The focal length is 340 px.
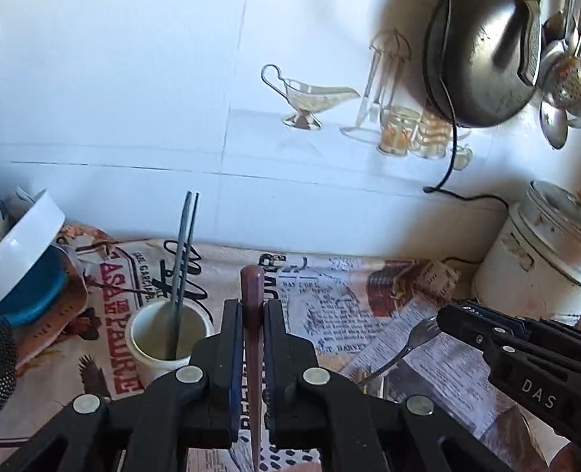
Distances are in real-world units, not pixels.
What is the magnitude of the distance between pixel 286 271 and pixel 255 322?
0.440 meters

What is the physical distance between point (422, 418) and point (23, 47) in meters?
0.509

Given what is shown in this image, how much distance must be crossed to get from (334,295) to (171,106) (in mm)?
388

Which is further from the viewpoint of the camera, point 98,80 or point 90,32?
point 98,80

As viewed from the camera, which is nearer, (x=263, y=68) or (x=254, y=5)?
(x=254, y=5)

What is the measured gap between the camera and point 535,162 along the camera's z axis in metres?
0.540

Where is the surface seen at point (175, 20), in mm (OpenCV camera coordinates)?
(-128, -252, 315)

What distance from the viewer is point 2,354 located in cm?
26.3

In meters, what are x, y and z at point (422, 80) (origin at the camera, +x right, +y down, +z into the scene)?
(0.194, -0.218, 0.413)

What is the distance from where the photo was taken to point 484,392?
0.434m

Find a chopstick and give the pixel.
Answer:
(253, 366)

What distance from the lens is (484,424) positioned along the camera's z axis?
38.3 centimetres

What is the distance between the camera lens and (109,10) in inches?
11.21

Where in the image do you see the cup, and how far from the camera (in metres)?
[168, 339], 0.341 metres

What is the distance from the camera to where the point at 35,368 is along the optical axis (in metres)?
0.305

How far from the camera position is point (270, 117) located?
0.414 meters

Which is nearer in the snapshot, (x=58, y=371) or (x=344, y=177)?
(x=58, y=371)

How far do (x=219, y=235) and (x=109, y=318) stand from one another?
210 millimetres

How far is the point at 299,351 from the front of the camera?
0.289ft
